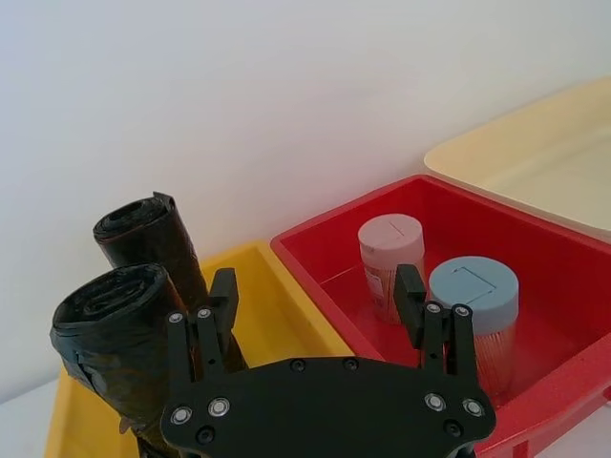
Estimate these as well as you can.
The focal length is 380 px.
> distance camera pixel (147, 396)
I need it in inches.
It's roughly 6.6 inches from the lens.
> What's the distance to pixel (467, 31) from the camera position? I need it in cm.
About 40.2 centimetres.
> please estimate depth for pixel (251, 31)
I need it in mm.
Estimated at 304 millimetres.
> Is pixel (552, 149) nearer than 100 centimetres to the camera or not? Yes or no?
Yes
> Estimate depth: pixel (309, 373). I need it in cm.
Its depth is about 11.3 centimetres.
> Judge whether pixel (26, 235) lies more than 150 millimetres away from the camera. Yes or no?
Yes
